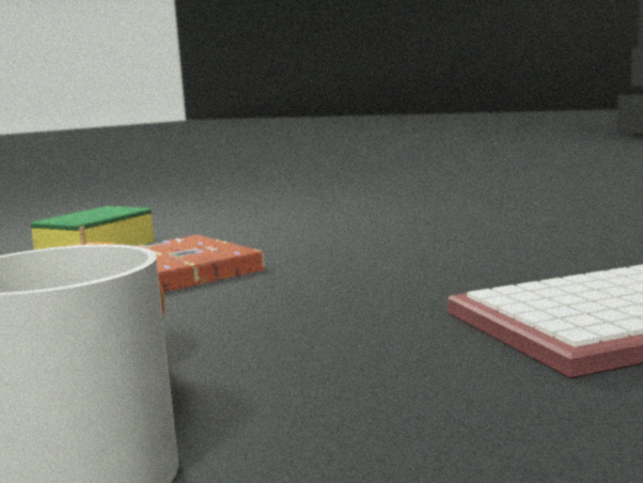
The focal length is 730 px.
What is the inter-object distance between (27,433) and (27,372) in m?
0.023

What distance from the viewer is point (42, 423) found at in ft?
0.847

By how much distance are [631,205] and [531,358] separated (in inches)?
21.46

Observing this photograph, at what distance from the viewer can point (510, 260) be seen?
642 millimetres

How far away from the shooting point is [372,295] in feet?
1.822

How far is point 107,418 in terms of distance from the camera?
26.7cm

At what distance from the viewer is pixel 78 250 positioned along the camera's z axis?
12.82 inches

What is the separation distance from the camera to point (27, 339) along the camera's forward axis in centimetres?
25.2

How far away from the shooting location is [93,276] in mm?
328

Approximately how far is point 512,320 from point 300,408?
14.8cm

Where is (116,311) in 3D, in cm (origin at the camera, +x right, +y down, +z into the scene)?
(-7.4, 2.5, 26.6)

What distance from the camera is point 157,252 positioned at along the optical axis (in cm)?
67.4

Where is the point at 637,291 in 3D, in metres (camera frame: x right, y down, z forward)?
(0.204, 0.032, 0.470)

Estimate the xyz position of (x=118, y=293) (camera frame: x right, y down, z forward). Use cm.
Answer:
(-7.3, 1.9, 26.5)

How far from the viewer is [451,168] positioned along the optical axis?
138.8 centimetres
